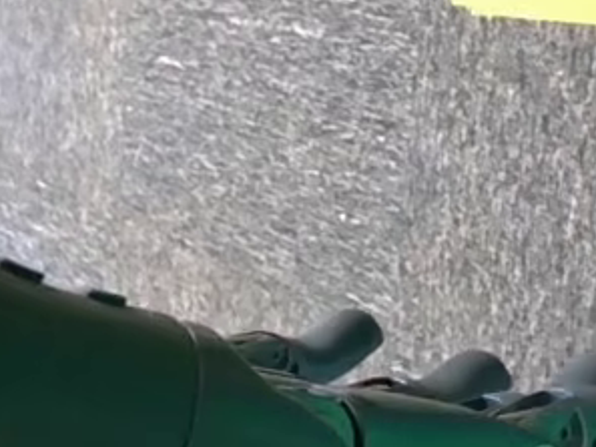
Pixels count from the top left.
Point (332, 167) or point (85, 147), farther from camera? Answer in a sentence.
Answer:
For point (332, 167) versus point (85, 147), the deeper object is point (85, 147).
How far from point (408, 173) is point (85, 147), in cm? Round it. Answer in a sentence.
Answer:
distance from point (85, 147) to point (408, 173) is roughly 68 centimetres
Tell me which of point (498, 51) and point (157, 157) sits nearer to the lens. Answer in a sentence.
Answer:
Measured from the camera, the closer of point (498, 51) and point (157, 157) is point (498, 51).
What is the depth value of point (295, 233), in cm? Round it. Answer in a sentence.
Answer:
Point (295, 233) lies at roughly 114 centimetres from the camera.
Calculate the distance from point (157, 157) to point (332, 167). [cm] Round it. Answer in a sentence.
Answer:
The direct distance between point (157, 157) and point (332, 167) works out to 36 centimetres.
